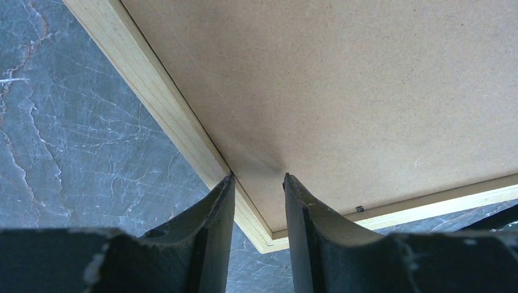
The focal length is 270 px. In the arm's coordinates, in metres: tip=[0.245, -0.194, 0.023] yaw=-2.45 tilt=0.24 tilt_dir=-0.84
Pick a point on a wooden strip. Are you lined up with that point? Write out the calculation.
Wooden strip: pixel (103, 16)
Spot straight below the gripper: (260, 170)
Offset right in the picture ≈ -0.058 m
Offset up in the picture ≈ 0.084 m
Picture right, in the arm's axes = (cos(yaw), sin(yaw)) = (cos(-2.45), sin(-2.45)) = (-0.770, -0.638)
Picture up, in the arm's axes = (-sin(yaw), cos(yaw)) = (0.638, -0.770)
Move = offset right · picture right + offset up · picture up = -0.058 · (-0.770, -0.638) + 0.084 · (0.638, -0.770) = (0.098, -0.028) m
Target = tip + move = (0.245, -0.194) + (0.098, -0.028) = (0.343, -0.222) m
Length of the move = √(0.098² + (-0.028)²) = 0.102 m
Lined up (within 0.02 m)? 0.102 ≥ 0.02, so no
